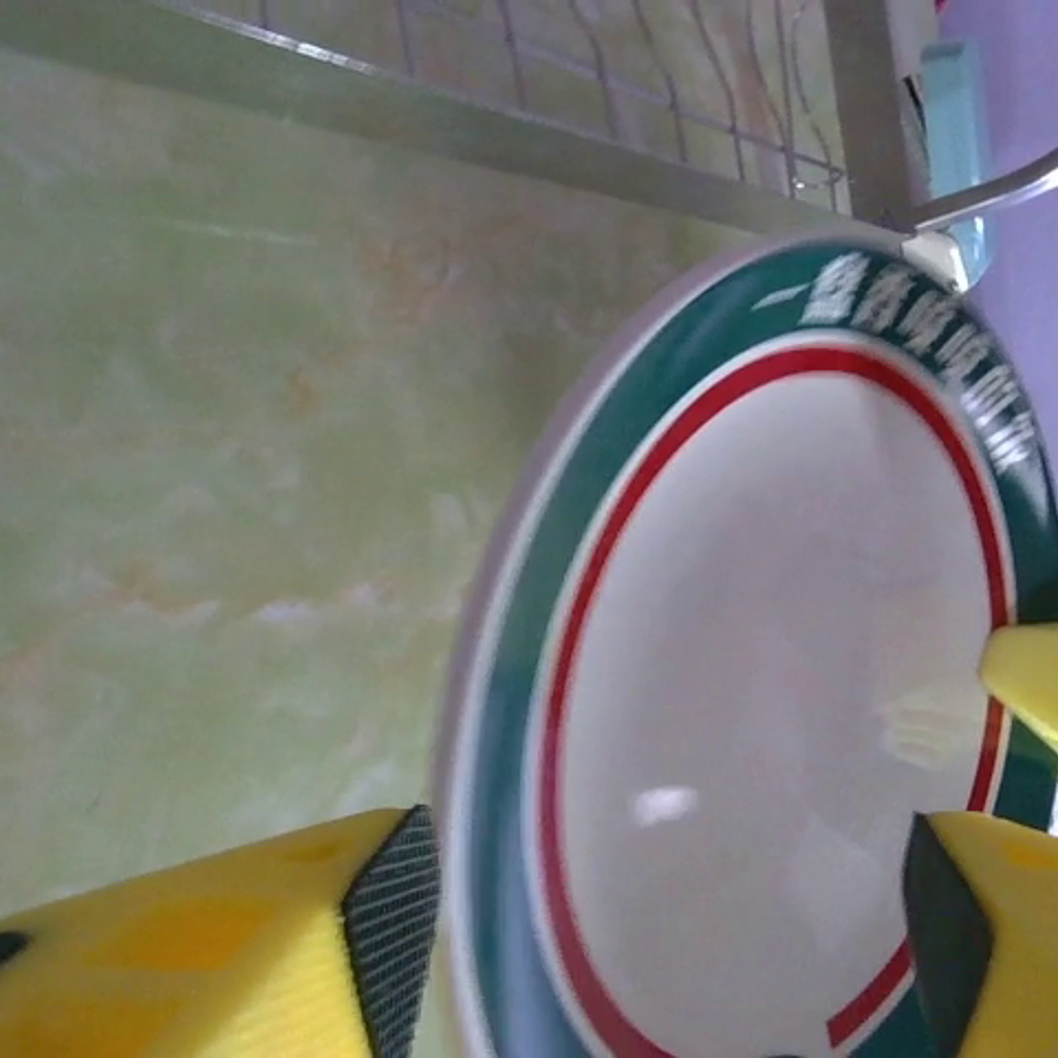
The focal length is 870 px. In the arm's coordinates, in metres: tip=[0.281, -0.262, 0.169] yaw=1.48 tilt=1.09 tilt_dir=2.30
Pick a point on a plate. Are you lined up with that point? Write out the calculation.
Plate: pixel (781, 512)
Spot straight below the gripper: (503, 780)
Error right in the picture ~ 0.066 m
Error up in the picture ~ 0.047 m
Picture right, in the arm's axes = (cos(yaw), sin(yaw)) = (cos(1.48), sin(1.48)) = (0.091, 0.996)
Picture up, in the arm's axes = (-sin(yaw), cos(yaw)) = (-0.996, 0.091)
Move = error right * picture right + error up * picture up = 0.066 * (0.091, 0.996) + 0.047 * (-0.996, 0.091) = (-0.041, 0.070) m
Target = tip + move = (0.281, -0.262) + (-0.041, 0.070) = (0.240, -0.192) m
Length of the move = sqrt((-0.041)**2 + 0.070**2) = 0.081 m
Lined up (within 0.02 m)? 0.081 >= 0.02, so no
